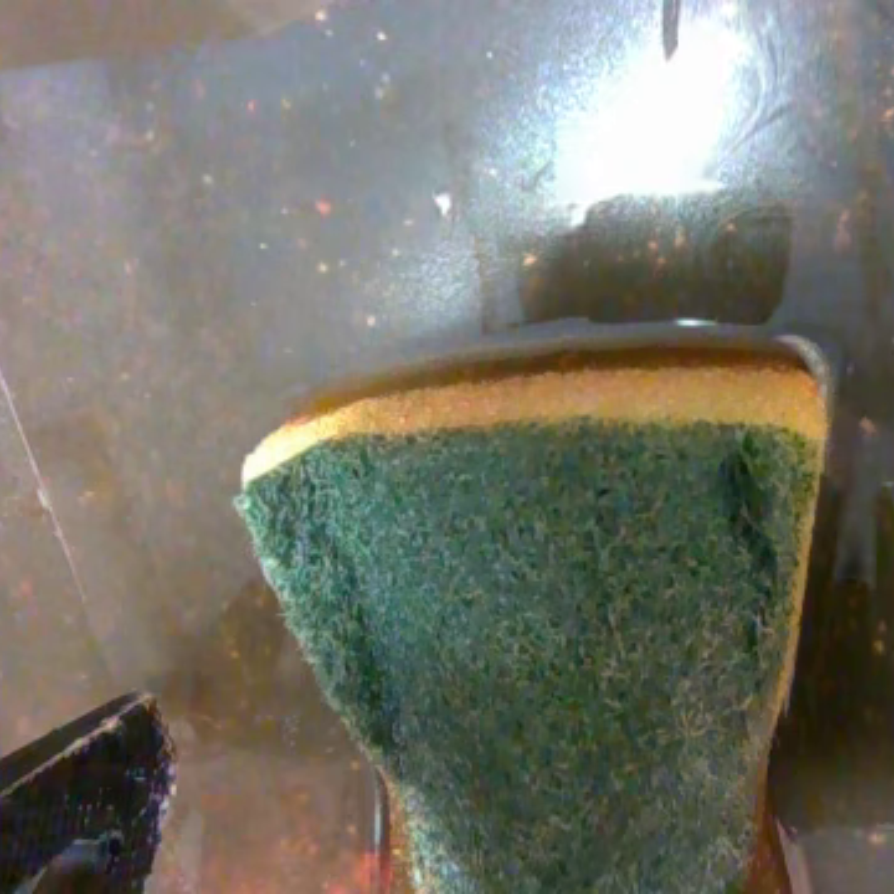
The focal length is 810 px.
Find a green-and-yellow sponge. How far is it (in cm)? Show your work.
Pixel: (537, 597)
Edge pixels: (281, 610), (800, 610)
Size in pixels = 800 − 281 = 519 px
Physical size ≈ 5.0 cm
Distance from the camera = focal length × physical size / size in pixels = 810 × 5.0 / 519 = 7.8 cm
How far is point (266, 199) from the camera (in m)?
0.09
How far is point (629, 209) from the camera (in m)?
0.09
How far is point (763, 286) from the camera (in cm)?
8.6
